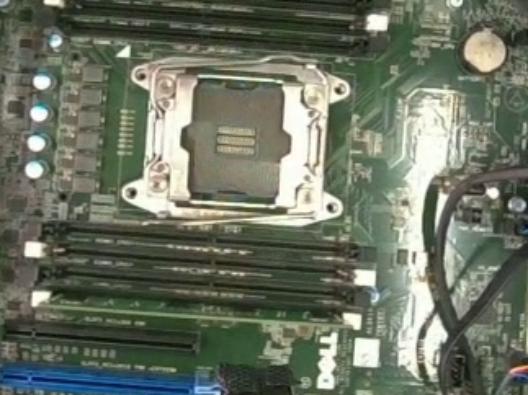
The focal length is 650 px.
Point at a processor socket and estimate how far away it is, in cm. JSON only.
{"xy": [236, 126], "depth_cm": 30.6}
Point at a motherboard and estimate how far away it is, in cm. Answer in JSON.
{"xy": [188, 142], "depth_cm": 30.5}
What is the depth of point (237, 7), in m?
0.31
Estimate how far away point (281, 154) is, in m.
0.30
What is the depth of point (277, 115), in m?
0.31
